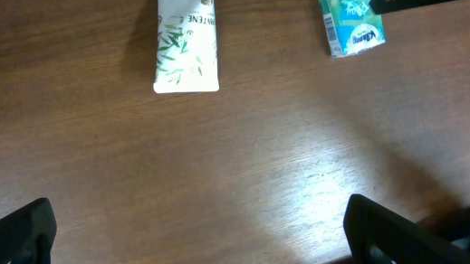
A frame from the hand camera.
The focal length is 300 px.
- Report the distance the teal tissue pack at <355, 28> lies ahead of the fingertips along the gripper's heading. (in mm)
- 246 mm.
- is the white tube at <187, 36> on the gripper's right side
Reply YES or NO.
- NO.
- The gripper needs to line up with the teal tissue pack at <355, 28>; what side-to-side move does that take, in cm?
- 16.3 cm right.
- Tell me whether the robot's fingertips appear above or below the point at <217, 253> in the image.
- Above.
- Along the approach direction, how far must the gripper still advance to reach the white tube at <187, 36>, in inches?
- 7.6 in.
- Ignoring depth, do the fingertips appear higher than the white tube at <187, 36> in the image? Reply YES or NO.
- NO.
